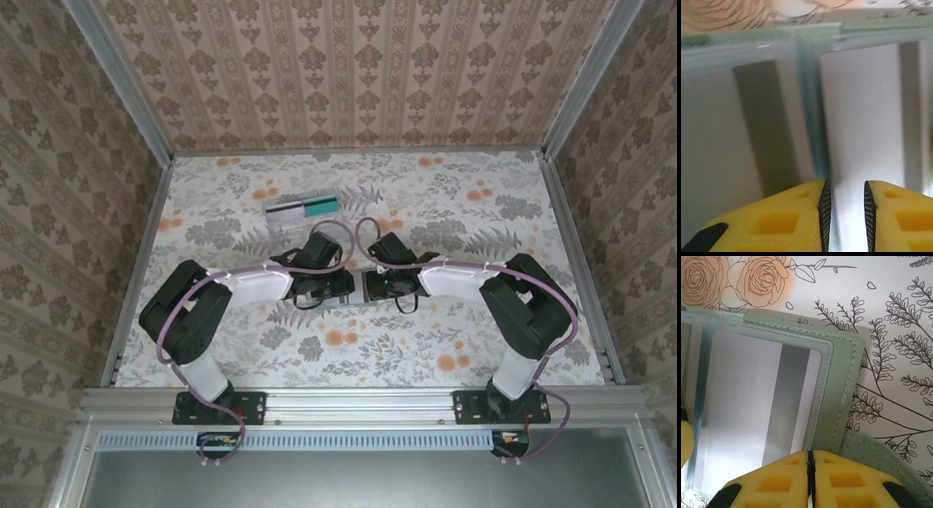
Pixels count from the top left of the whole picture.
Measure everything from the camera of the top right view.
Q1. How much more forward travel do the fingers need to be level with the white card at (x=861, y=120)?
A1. Still 0.8 inches.

